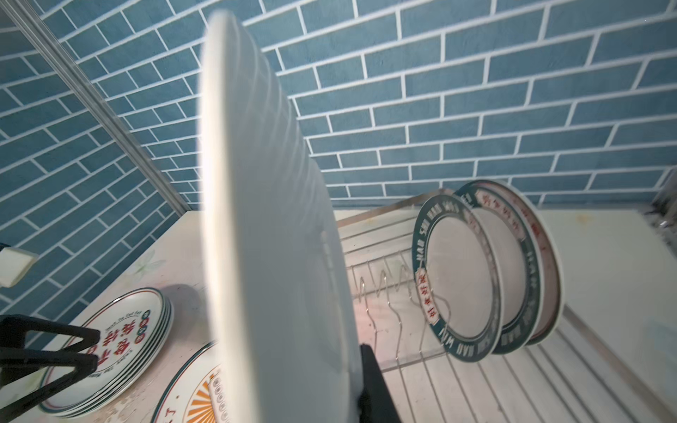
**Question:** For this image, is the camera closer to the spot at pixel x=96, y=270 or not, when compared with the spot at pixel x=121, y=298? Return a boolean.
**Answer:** false

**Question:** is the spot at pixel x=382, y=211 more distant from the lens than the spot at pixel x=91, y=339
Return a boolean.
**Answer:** true

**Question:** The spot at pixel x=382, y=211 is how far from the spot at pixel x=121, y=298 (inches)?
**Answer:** 22.9

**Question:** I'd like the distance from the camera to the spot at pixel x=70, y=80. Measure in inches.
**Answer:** 23.0

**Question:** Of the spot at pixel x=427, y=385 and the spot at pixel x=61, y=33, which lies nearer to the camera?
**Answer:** spot at pixel x=427, y=385

